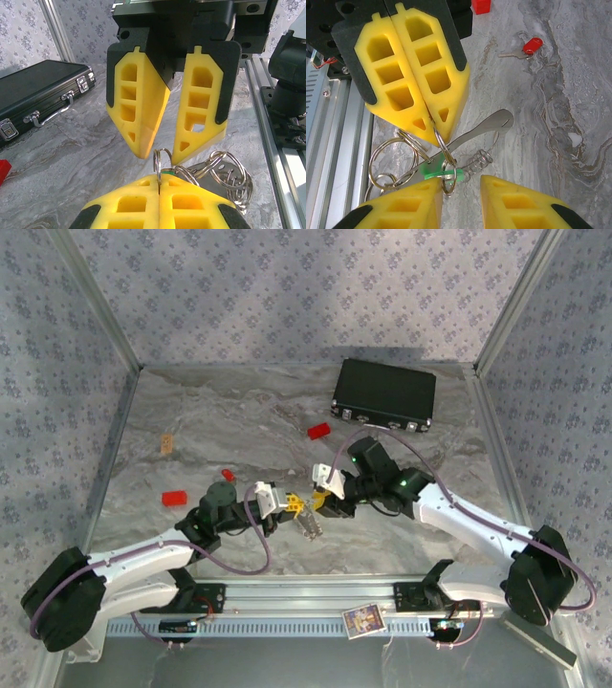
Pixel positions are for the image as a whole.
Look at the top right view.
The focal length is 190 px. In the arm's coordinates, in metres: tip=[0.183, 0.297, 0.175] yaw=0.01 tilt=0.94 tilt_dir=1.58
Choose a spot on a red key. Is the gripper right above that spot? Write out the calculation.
Red key: pixel (530, 46)
Going straight down, the gripper lands at: (462, 202)
Error right in the image ≈ 0.131 m
Error up in the image ≈ 0.253 m
Image right, in the arm's axes = (cos(yaw), sin(yaw)) = (cos(0.01), sin(0.01)) = (1.000, 0.010)
Image up, in the arm's axes = (-sin(yaw), cos(yaw)) = (-0.010, 1.000)
Move = error right × image right + error up × image up = 0.131 × (1.000, 0.010) + 0.253 × (-0.010, 1.000) = (0.128, 0.254) m
Goal = tip + move = (0.183, 0.297) + (0.128, 0.254) = (0.311, 0.551) m
Distance to move = √(0.128² + 0.254²) = 0.284 m
Lined up (within 0.02 m)? 0.284 ≥ 0.02, so no
